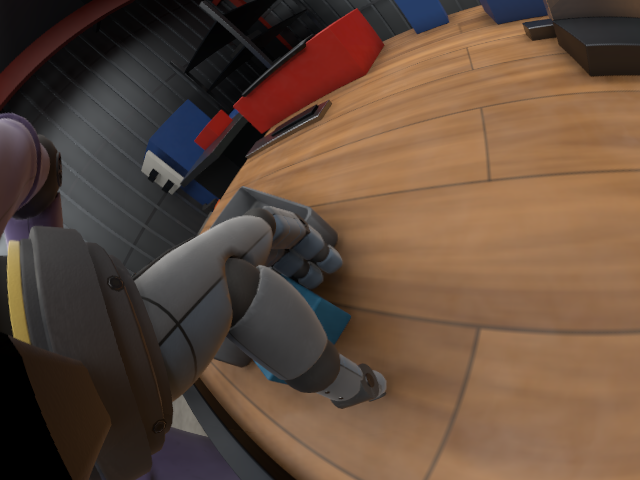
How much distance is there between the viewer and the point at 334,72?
1.491ft

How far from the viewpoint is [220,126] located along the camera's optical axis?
59.21 inches

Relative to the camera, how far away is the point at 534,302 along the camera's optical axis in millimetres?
89

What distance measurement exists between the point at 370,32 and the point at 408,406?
0.718 m

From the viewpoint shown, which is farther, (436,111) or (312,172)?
(312,172)

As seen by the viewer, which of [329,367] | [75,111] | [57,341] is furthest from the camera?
[75,111]

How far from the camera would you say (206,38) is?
2.591 m

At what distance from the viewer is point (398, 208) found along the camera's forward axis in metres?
0.187

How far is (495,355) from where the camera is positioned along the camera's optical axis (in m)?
0.090

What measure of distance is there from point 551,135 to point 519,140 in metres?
0.028

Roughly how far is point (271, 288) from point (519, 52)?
14.83 inches

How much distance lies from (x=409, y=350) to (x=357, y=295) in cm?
5.6

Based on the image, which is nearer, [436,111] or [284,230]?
[284,230]

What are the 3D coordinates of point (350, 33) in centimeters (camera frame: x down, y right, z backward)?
(-44.6, 6.6, -40.8)

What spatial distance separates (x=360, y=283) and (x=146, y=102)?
513.5 centimetres

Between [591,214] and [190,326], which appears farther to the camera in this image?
[591,214]

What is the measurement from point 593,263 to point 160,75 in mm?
5623

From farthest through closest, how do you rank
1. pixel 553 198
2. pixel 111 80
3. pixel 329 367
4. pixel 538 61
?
pixel 111 80, pixel 538 61, pixel 553 198, pixel 329 367

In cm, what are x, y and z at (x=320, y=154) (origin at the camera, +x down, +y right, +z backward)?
(-12.0, 0.1, -33.6)

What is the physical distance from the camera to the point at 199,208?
13.685 feet

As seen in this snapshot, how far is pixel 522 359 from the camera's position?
0.080 metres

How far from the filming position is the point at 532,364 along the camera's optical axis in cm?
7.5

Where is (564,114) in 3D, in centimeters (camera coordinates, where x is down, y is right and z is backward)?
(-10.1, 19.6, -11.2)
